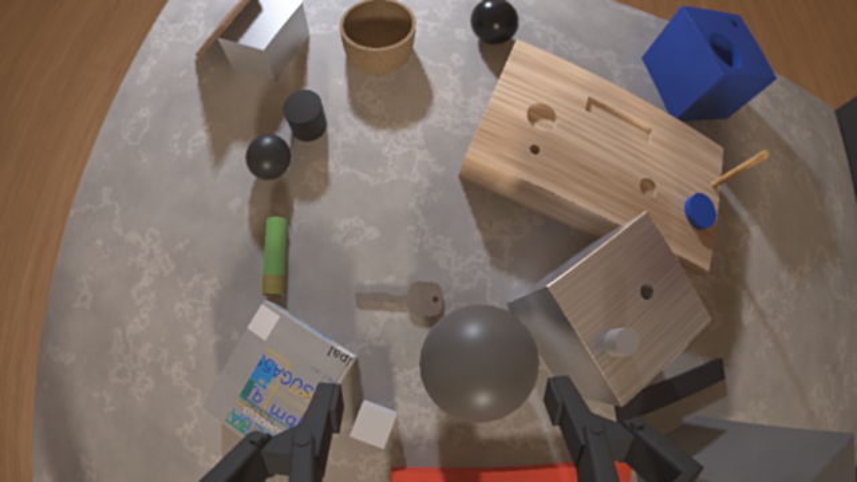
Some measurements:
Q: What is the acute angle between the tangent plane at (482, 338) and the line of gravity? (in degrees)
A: 64°.
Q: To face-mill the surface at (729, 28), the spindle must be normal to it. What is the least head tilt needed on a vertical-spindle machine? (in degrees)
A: 3°.
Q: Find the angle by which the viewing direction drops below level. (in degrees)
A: 75°.
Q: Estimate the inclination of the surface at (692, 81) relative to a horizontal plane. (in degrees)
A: 90°.
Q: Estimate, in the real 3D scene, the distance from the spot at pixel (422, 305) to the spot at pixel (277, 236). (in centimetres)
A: 10.2 centimeters.
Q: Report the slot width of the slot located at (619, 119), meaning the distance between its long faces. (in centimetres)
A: 1.4 centimeters.
